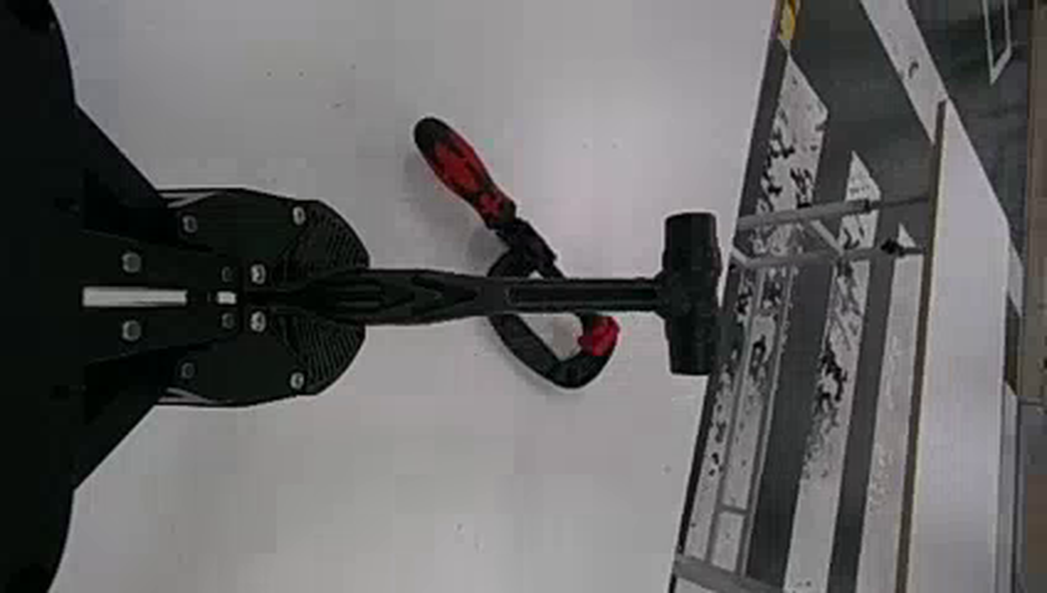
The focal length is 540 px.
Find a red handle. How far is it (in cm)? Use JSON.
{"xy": [455, 164], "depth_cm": 29.9}
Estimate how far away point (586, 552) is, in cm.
39.8
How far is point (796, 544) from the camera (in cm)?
217.0
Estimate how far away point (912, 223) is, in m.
3.22
